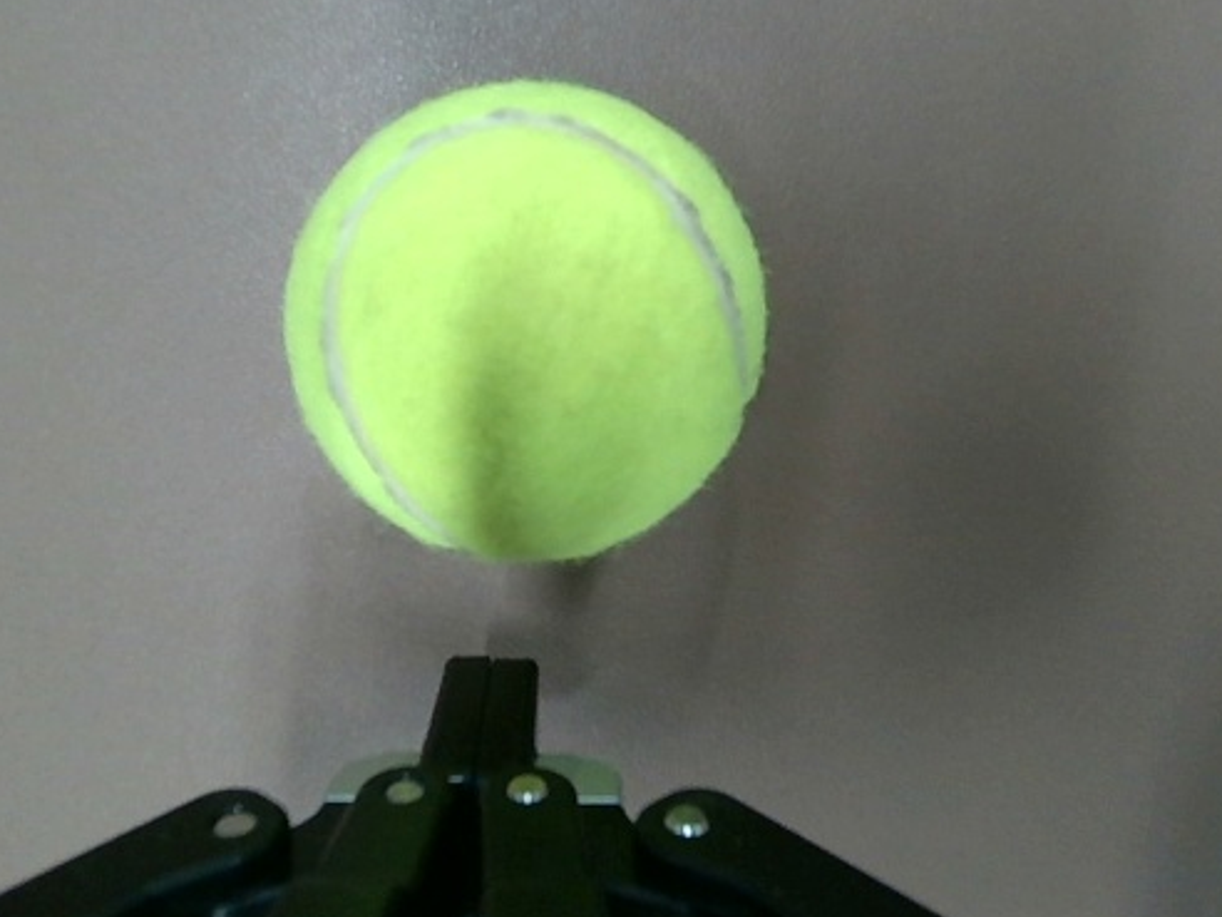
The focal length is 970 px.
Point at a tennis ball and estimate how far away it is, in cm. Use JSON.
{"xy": [527, 314], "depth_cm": 11.4}
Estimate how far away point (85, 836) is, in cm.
18.0
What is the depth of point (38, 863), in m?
0.181
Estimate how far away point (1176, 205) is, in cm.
16.0
